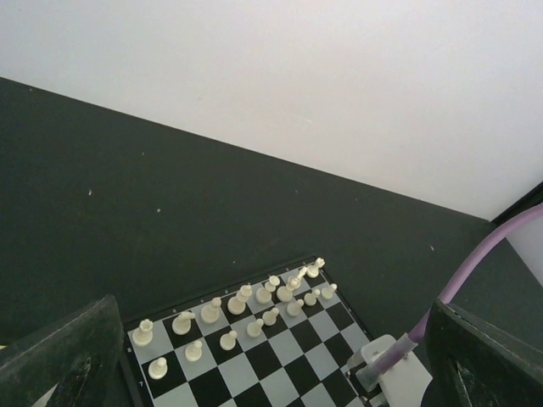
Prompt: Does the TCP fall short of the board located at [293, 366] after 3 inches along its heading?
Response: Yes.

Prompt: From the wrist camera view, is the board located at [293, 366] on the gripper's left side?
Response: No.

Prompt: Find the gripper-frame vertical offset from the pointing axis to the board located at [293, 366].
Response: Down by 9.1 inches.

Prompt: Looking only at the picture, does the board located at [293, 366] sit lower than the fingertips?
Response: Yes.

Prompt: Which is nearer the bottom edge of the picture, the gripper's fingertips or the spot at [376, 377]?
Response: The spot at [376, 377].

